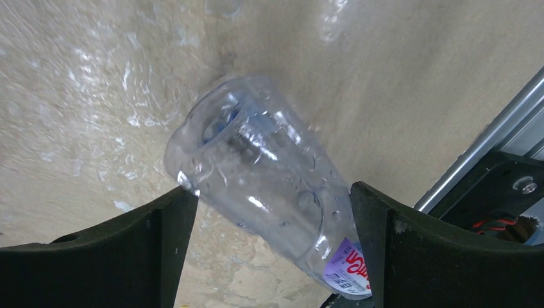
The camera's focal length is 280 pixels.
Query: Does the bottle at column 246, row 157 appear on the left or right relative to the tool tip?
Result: Left for the bottle at column 246, row 157.
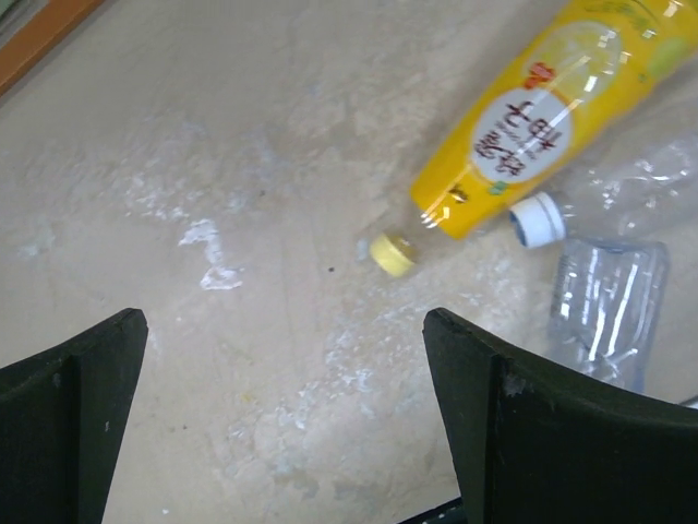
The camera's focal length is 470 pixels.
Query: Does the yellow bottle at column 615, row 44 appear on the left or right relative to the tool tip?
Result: Right for the yellow bottle at column 615, row 44.
